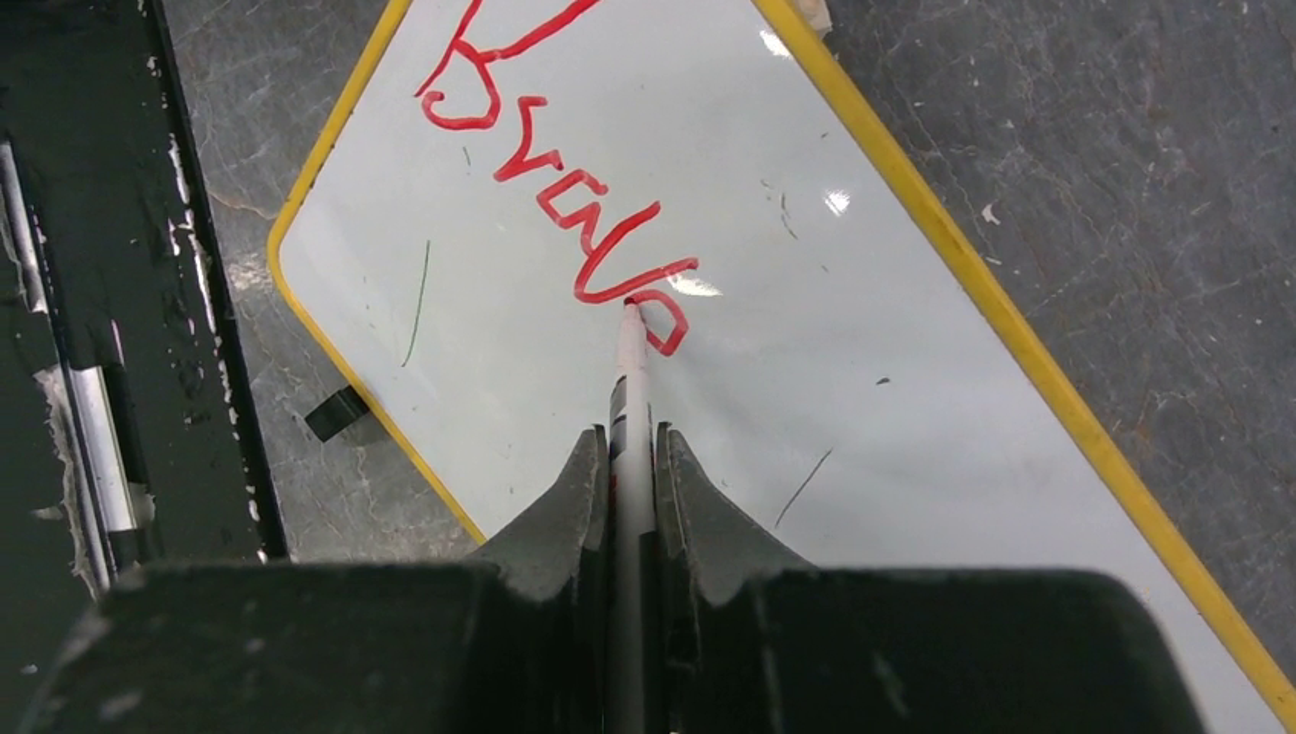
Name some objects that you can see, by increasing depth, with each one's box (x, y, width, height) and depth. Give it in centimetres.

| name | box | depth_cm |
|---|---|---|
| whiteboard with yellow frame | [271, 0, 1025, 732] | 20.3 |
| small black block | [306, 385, 64, 57] | 25.8 |

